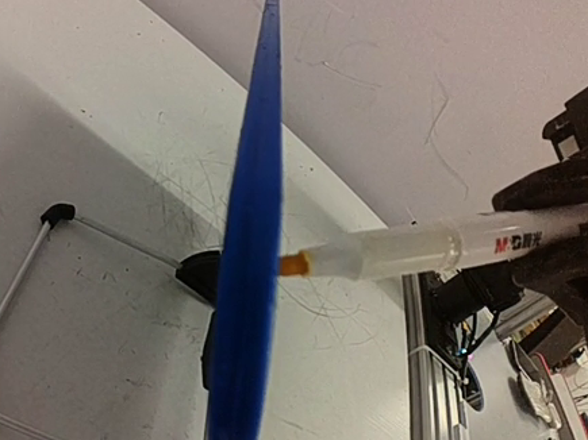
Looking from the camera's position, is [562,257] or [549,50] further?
[549,50]

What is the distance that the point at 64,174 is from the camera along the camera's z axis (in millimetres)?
304

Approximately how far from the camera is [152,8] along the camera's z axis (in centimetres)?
67.9

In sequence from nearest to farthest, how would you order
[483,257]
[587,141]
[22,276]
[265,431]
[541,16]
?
[483,257], [587,141], [22,276], [265,431], [541,16]

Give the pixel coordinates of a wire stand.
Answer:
(10, 304)

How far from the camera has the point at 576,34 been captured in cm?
60.4

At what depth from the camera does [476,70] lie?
26.00 inches

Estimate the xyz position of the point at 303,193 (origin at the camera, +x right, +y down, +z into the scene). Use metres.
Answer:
(0.012, -0.034, 0.593)

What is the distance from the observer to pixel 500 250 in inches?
3.17

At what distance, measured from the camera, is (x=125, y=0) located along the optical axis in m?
0.598

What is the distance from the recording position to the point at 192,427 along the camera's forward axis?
252mm

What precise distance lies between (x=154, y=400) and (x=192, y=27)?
2.004 ft

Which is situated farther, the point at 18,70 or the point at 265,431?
the point at 18,70

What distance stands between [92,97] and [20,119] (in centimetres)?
9.7

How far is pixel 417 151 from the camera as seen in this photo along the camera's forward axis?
736 millimetres

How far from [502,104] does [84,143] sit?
2.027 feet

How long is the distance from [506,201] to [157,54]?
0.548m

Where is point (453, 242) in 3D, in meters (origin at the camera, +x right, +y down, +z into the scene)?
(0.028, 0.004, 0.077)
